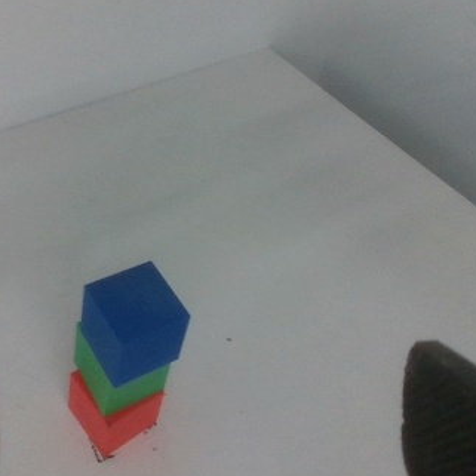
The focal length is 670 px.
Input: If fog creeps into the image from the bottom edge, which of the green cube at <111, 396> or the blue cube at <135, 316> is swallowed first?
Output: the green cube
Input: After exchanging the two side halves of this picture, would the left half contain the blue cube at <135, 316>?
Output: no
Input: Scanning this photo from bottom to top, which of the green cube at <111, 396> or the blue cube at <135, 316> do you reach last?
Output: the blue cube
Input: Is the blue cube at <135, 316> lost if only the left half of the frame is kept?
Output: no
